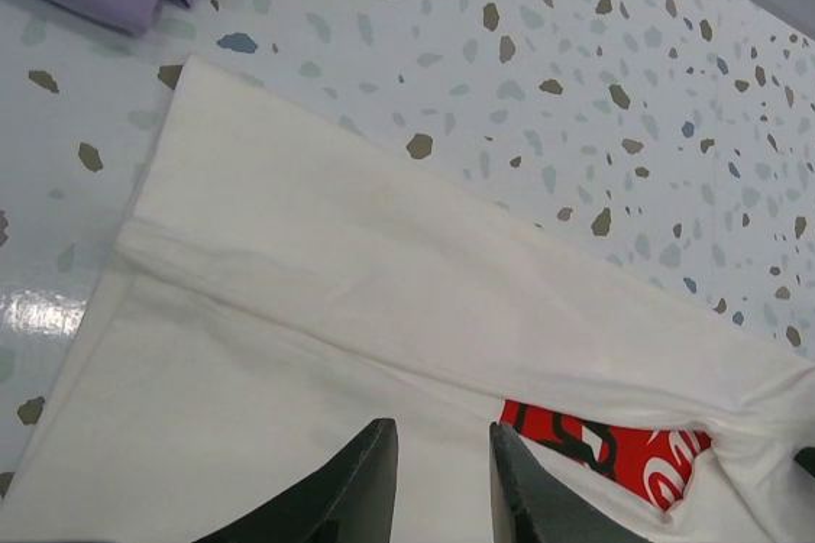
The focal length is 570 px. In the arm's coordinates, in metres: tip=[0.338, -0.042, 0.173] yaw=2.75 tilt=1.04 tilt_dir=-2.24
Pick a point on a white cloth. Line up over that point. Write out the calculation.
White cloth: pixel (304, 288)
Where the gripper would land: (318, 423)
Offset right in the picture ≈ -0.010 m
Offset up in the picture ≈ 0.071 m
Picture right, in the arm's axes = (cos(yaw), sin(yaw)) = (cos(2.75), sin(2.75)) = (-0.924, 0.382)
Picture up, in the arm's axes = (-sin(yaw), cos(yaw)) = (-0.382, -0.924)
Move = offset right · picture right + offset up · picture up = -0.010 · (-0.924, 0.382) + 0.071 · (-0.382, -0.924) = (-0.018, -0.069) m
Goal = tip + move = (0.338, -0.042) + (-0.018, -0.069) = (0.320, -0.111) m
Length of the move = √((-0.018)² + (-0.069)²) = 0.071 m
Lined up already (within 0.02 m)? 0.071 ≥ 0.02, so no
